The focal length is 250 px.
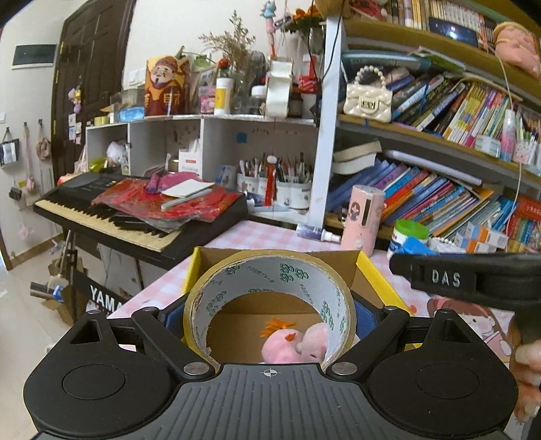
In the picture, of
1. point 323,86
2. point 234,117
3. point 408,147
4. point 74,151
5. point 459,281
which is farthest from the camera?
point 74,151

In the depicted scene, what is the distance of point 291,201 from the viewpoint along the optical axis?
0.860 meters

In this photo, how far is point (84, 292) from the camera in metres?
0.931

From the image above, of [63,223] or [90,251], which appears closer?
[63,223]

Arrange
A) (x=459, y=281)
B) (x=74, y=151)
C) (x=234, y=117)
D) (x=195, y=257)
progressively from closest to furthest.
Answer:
(x=459, y=281), (x=195, y=257), (x=234, y=117), (x=74, y=151)

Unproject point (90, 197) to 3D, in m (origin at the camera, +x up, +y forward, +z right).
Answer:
(0.128, 0.725, -0.645)

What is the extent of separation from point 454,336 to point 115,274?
4.715ft

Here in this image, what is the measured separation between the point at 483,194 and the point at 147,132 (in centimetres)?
128.4

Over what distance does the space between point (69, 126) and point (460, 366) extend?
2.270 metres

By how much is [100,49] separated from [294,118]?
60.02 inches

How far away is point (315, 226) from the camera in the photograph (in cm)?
67.7

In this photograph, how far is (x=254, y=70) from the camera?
0.709 metres

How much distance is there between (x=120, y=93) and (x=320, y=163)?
0.925 meters

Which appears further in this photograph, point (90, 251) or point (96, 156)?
point (90, 251)

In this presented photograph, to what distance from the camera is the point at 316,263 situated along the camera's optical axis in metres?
0.136

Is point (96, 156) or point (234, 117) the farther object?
point (96, 156)

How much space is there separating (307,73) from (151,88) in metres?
0.530

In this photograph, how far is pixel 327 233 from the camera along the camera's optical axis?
63.9 cm

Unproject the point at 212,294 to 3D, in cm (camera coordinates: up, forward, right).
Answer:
(-3.3, 13.3, -3.3)

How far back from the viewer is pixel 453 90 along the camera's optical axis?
1.564 ft

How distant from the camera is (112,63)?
1044mm

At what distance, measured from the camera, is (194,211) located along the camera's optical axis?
0.599 meters

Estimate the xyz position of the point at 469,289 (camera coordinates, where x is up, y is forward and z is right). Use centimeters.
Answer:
(-2.4, 8.3, 8.6)
